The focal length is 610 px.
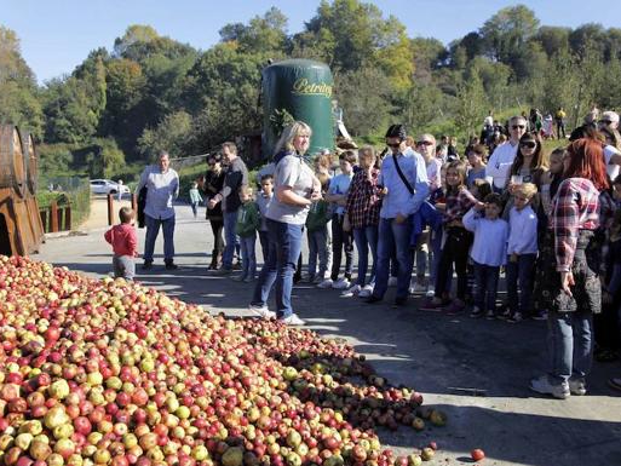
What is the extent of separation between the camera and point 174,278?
8877mm

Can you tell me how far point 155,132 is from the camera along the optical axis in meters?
76.3

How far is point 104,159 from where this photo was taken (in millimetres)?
75812

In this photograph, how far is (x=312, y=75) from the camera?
2378 cm

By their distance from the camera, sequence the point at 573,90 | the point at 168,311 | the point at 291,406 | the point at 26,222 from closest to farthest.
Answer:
the point at 291,406, the point at 168,311, the point at 26,222, the point at 573,90

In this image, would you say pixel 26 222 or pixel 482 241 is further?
pixel 26 222

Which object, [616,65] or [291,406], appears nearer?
[291,406]

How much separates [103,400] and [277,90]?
21584 mm

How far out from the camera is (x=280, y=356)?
492 cm

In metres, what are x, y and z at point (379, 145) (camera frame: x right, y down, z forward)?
(4.57, -5.79, 40.61)

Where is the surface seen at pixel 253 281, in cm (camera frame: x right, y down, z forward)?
(-80, 68, 856)

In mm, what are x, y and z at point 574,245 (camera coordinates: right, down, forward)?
(1799, 82, 4218)

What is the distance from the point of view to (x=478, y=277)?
647 cm

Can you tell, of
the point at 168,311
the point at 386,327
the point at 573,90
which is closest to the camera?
the point at 168,311

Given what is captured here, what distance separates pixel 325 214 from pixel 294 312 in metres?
1.83

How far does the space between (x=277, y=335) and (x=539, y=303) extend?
2.21 metres

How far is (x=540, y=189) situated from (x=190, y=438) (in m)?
4.61

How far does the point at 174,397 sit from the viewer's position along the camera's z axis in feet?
11.7

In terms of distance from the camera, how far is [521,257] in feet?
20.3

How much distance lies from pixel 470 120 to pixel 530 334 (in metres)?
33.1

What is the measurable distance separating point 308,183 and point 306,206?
0.74 feet

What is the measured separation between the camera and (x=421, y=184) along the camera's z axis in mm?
6751

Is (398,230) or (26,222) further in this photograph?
(26,222)
